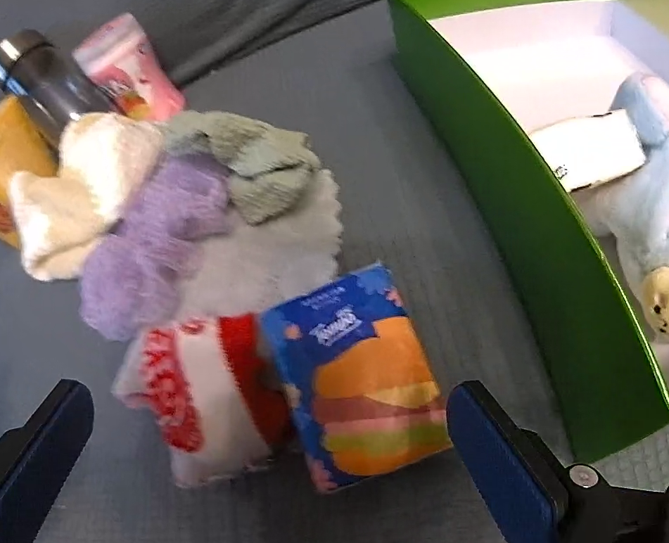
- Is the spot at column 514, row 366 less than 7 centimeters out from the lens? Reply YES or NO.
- NO
